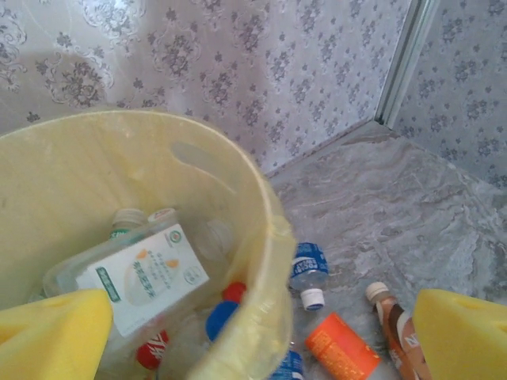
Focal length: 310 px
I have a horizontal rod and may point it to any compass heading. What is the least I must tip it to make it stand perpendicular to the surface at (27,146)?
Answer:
10°
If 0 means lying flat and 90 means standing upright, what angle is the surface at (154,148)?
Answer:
86°
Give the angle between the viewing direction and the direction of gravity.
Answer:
43°
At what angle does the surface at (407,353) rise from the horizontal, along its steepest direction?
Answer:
45°
